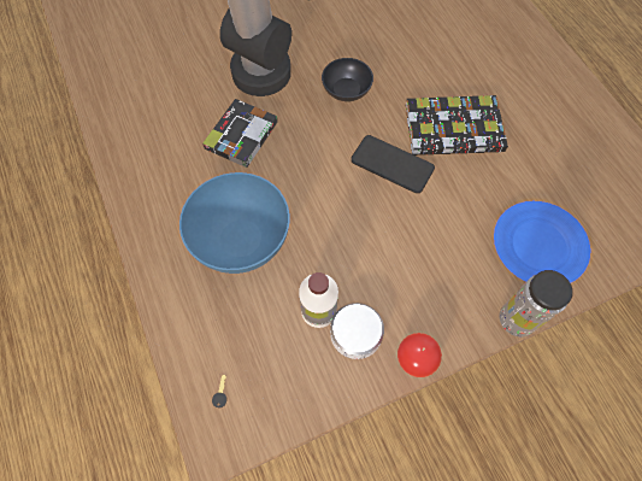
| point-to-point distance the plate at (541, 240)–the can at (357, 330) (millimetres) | 374 |
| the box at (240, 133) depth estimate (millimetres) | 1013 |
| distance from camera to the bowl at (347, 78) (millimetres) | 1091 |
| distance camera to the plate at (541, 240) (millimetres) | 934 |
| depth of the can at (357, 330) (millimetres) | 833 |
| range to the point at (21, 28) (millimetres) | 2219 |
